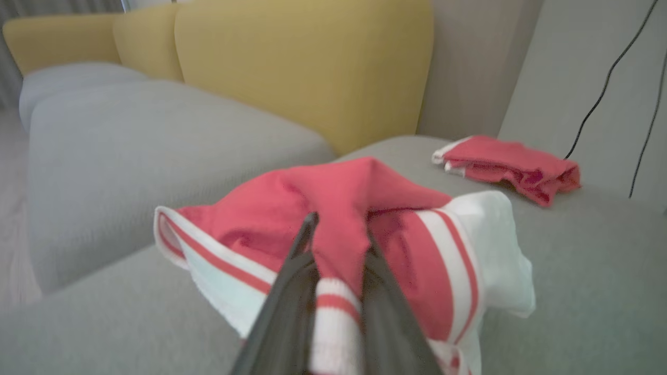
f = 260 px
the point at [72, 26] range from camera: 68 in
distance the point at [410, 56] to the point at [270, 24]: 15 in
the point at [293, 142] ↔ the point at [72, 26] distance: 91 in
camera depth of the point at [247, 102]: 37 in
